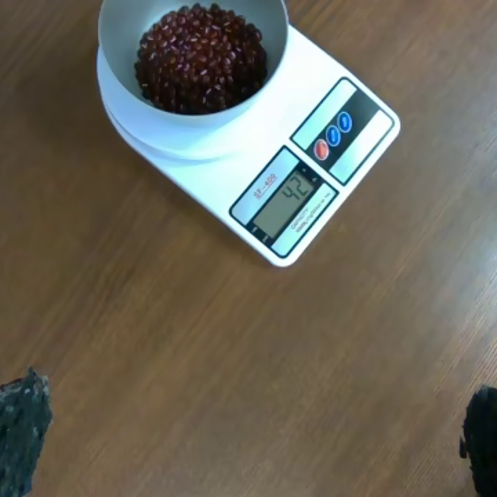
<question>What vertical correction in the tool frame aligns the tool tip with the scale bowl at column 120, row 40 (mm)? Number only. Count down as positive.</question>
<answer>-66</answer>
<question>Camera view: the scale bowl left or right of the gripper?</question>
<answer>left</answer>
<question>How far to go forward till I'm level with the scale bowl (mm)? Number only.</question>
<answer>261</answer>
